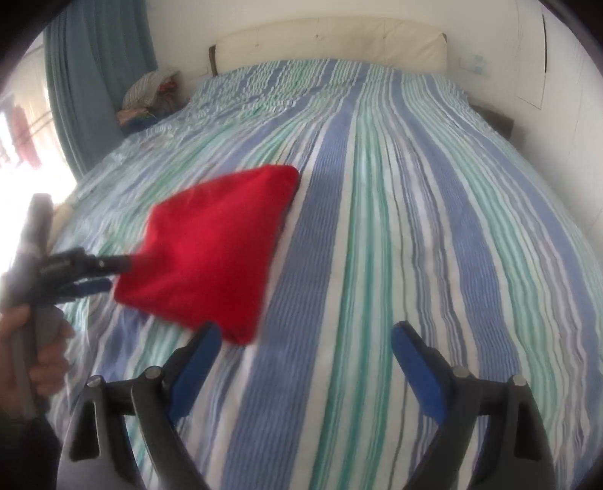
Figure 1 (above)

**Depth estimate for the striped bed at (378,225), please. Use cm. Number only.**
26.5

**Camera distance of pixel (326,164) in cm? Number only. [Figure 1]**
37.1

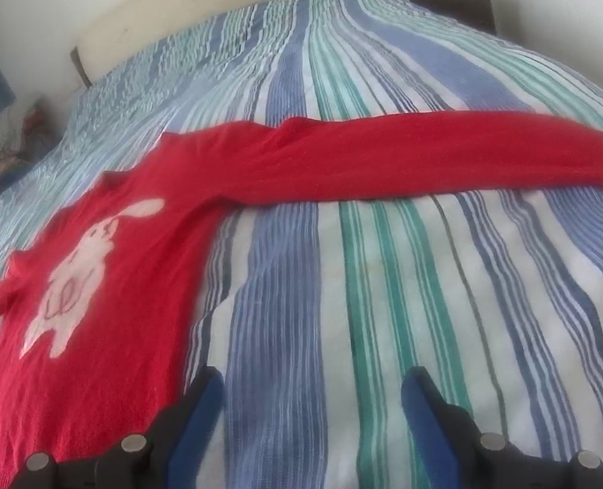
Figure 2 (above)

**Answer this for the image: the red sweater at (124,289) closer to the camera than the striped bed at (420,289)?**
No

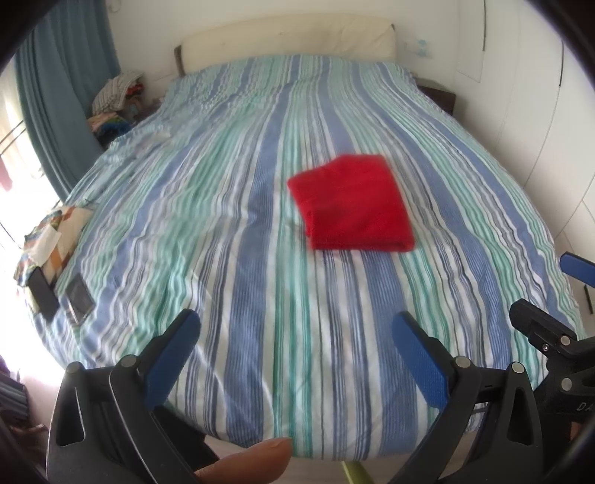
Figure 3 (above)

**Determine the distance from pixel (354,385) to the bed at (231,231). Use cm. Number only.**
32.2

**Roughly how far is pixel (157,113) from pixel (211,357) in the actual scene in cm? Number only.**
155.9

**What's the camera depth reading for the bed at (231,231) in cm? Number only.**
40.5

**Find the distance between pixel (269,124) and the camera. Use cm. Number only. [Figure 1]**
61.0

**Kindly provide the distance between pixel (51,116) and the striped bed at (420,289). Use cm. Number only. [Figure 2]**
270.8

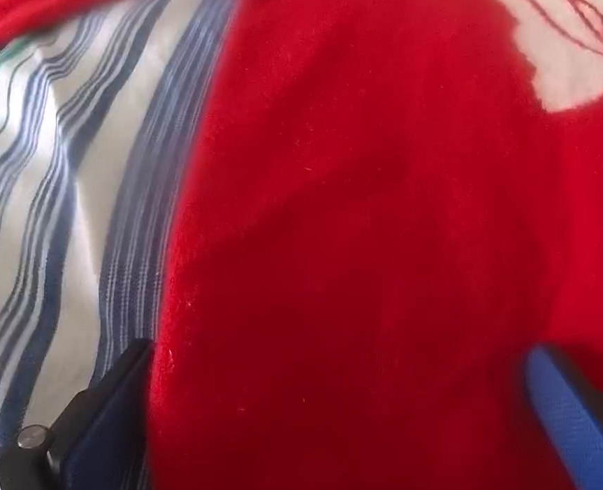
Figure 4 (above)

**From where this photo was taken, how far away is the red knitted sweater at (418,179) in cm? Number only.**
11.4

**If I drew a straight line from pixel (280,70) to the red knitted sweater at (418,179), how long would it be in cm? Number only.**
6.2

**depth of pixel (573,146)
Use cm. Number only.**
11.6

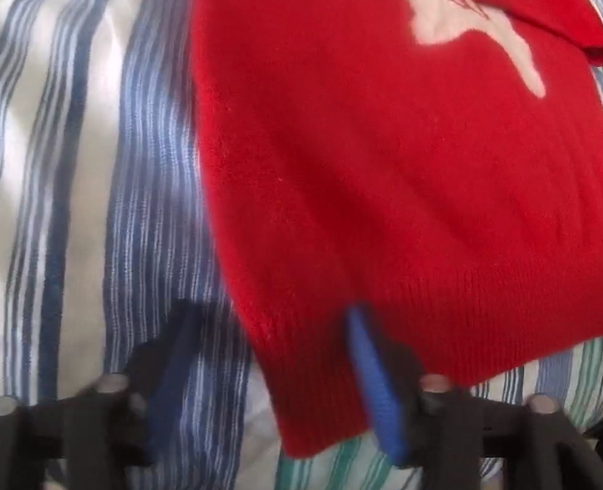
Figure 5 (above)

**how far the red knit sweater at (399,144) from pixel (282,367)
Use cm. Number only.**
9.7

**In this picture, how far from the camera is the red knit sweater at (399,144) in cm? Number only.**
14.7

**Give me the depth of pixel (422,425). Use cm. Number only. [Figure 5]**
7.3

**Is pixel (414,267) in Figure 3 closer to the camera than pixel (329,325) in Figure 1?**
No

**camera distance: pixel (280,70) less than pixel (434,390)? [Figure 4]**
No

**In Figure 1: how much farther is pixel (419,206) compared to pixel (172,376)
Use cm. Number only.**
21.4

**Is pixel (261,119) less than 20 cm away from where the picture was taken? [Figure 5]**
Yes

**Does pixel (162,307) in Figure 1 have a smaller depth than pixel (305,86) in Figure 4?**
No

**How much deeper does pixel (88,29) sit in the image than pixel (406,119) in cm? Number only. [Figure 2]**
115.9

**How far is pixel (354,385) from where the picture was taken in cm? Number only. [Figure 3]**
23.1

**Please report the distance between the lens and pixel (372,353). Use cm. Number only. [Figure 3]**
25.3

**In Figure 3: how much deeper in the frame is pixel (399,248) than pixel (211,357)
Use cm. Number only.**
7.4

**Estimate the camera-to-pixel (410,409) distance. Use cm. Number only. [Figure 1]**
13.1

